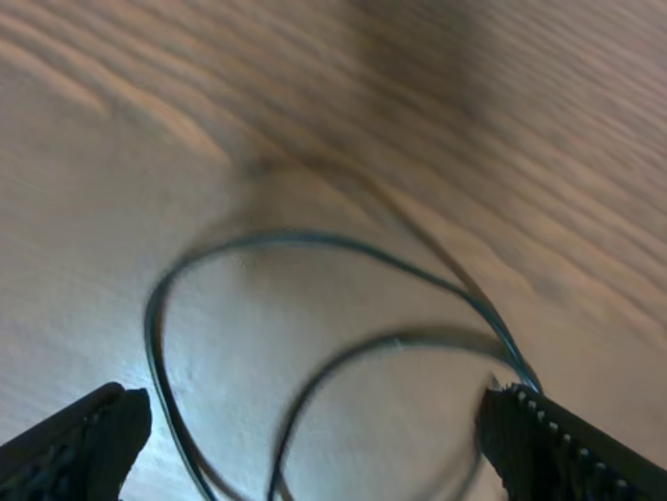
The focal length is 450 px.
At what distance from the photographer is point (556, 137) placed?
0.232m

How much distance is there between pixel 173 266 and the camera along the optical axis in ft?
0.674

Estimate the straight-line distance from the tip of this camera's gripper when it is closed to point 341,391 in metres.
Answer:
0.127

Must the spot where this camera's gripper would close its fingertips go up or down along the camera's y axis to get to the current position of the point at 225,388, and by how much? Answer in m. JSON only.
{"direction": "down", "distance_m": 0.031}

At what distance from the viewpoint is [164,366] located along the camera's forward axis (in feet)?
0.673

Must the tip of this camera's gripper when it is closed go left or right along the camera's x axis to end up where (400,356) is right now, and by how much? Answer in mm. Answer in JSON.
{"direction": "right", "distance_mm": 37}

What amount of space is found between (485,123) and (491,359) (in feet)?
0.387

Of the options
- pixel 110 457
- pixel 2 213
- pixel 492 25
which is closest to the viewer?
pixel 110 457

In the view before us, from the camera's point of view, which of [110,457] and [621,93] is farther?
[621,93]

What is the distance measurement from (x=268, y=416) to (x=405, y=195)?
12.4 cm

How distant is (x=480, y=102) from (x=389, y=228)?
0.256ft

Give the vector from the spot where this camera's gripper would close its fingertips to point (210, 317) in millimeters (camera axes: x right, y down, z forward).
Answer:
(-53, -3, 113)

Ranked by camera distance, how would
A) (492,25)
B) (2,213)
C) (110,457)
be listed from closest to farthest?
(110,457) → (2,213) → (492,25)

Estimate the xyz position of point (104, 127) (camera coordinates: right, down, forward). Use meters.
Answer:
(-0.104, -0.056, 0.200)

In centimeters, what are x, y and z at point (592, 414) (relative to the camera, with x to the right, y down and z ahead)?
(13.4, 8.5, 23.7)

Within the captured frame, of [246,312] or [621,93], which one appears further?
[621,93]

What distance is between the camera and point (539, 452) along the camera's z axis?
8.3 cm

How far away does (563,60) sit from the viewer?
0.232 m

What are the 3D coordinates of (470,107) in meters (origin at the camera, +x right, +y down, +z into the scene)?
(0.067, -0.070, 0.225)

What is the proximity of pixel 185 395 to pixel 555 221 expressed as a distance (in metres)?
0.201

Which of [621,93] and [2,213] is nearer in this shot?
[2,213]

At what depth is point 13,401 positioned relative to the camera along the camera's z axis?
196mm

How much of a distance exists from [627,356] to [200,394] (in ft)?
0.716

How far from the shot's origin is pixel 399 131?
22.0 cm

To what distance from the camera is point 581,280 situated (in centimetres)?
23.5

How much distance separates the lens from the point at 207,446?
0.684 ft

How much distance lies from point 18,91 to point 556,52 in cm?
25.8
